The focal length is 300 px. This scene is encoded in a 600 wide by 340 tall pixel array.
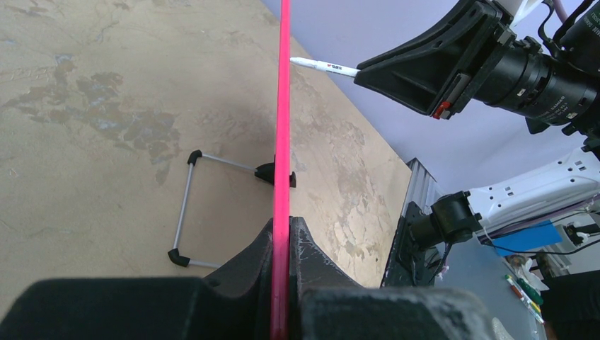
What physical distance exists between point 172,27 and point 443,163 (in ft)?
2.45

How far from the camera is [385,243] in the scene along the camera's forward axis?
60.5 centimetres

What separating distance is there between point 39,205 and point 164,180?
0.12 metres

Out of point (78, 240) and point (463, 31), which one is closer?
point (463, 31)

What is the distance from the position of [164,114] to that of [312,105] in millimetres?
348

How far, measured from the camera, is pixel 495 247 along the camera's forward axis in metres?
0.92

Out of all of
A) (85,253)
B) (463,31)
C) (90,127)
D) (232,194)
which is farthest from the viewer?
(232,194)

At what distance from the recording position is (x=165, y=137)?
0.41 metres

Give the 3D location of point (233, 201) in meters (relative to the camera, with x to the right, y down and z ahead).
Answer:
(-0.098, 0.039, 0.423)

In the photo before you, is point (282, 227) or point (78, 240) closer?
point (282, 227)

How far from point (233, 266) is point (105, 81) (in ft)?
1.35

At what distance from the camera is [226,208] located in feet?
1.34

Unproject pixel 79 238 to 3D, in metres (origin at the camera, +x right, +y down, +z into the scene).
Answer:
(-0.216, 0.063, 0.289)

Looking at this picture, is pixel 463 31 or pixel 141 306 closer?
pixel 141 306

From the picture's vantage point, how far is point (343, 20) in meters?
0.78

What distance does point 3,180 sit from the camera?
275 mm

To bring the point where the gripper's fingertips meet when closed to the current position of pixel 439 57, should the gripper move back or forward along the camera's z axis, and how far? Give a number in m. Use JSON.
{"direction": "forward", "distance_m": 0.125}

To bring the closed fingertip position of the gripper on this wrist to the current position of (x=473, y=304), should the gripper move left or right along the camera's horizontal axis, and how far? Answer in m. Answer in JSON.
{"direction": "right", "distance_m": 0.026}

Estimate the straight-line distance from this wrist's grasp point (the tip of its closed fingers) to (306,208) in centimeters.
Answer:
36.3

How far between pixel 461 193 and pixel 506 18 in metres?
0.40

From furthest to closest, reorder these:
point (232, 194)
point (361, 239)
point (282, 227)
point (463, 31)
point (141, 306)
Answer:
point (361, 239), point (232, 194), point (463, 31), point (282, 227), point (141, 306)

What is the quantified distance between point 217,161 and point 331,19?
0.55m

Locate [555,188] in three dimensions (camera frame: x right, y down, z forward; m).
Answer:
(0.413, 0.026, 0.493)

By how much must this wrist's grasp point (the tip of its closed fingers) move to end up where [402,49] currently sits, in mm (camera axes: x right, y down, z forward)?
(102, -144, 142)

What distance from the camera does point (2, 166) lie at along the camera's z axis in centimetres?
27.9

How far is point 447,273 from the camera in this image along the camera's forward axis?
688 millimetres

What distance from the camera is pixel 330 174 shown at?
601 mm
